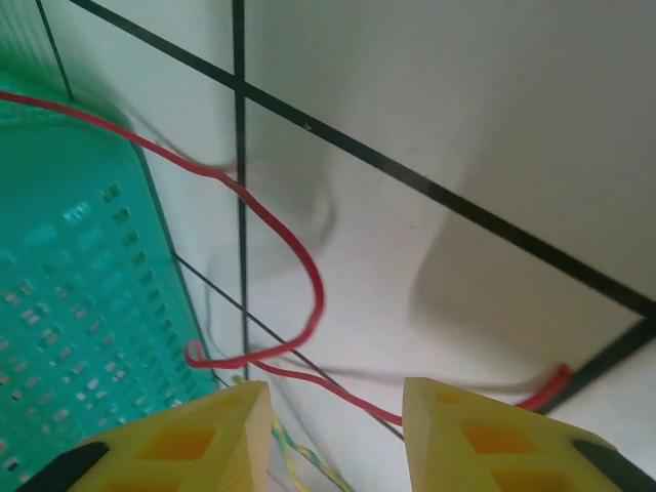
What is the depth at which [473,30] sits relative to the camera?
62 mm

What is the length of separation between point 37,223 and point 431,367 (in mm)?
122

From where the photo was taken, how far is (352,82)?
80 mm

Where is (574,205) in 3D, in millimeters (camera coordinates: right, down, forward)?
(41, -7, 66)

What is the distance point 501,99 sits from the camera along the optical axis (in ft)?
0.213

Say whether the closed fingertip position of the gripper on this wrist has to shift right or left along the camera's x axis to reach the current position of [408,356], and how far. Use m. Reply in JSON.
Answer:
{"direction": "right", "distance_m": 0.021}

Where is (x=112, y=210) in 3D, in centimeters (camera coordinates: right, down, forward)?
(-7.7, -1.4, 14.3)

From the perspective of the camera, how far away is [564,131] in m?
0.062

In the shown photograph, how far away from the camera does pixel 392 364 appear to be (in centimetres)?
12.5

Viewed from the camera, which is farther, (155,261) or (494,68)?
(155,261)

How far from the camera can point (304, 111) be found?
9.2cm

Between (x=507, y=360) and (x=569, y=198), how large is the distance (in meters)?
0.044

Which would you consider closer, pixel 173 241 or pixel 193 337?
pixel 173 241

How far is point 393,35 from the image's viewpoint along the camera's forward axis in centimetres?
7.0

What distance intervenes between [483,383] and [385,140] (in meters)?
0.067

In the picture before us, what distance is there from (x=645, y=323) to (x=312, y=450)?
0.188 m

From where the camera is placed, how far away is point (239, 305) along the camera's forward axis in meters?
0.174

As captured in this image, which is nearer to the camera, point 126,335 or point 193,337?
point 126,335

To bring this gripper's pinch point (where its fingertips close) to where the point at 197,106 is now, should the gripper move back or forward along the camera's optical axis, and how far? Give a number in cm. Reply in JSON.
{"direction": "forward", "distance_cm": 2.3}

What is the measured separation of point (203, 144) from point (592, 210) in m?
0.104

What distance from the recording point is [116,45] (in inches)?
4.95

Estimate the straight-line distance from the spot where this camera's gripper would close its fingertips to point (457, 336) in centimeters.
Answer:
3.4

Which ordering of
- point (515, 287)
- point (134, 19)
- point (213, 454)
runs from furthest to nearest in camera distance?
point (134, 19)
point (515, 287)
point (213, 454)

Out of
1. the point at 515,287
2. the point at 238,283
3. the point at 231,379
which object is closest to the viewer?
the point at 515,287

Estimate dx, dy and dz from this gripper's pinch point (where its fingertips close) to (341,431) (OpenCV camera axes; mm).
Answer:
(4, 45, 85)

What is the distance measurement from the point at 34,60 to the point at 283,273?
142mm

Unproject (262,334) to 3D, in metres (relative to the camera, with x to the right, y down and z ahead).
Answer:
(-0.028, 0.036, 0.175)
